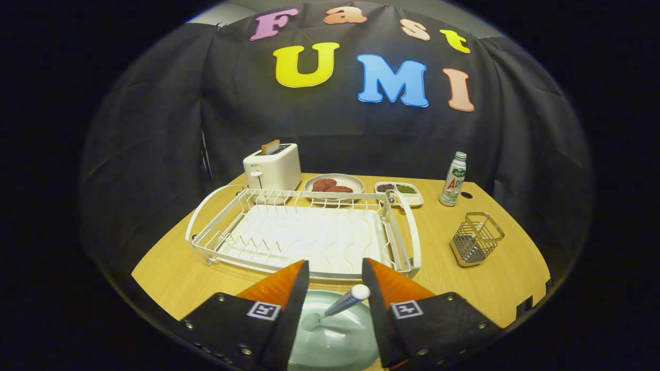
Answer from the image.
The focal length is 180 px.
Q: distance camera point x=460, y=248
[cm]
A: approximately 28.3 cm
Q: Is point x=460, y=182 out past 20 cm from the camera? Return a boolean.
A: true
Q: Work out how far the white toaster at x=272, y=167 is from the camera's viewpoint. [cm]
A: approximately 44.7 cm
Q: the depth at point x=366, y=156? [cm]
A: approximately 80.3 cm
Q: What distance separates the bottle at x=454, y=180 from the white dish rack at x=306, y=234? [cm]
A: approximately 46.1 cm
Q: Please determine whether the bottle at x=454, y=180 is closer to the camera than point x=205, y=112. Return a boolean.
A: true
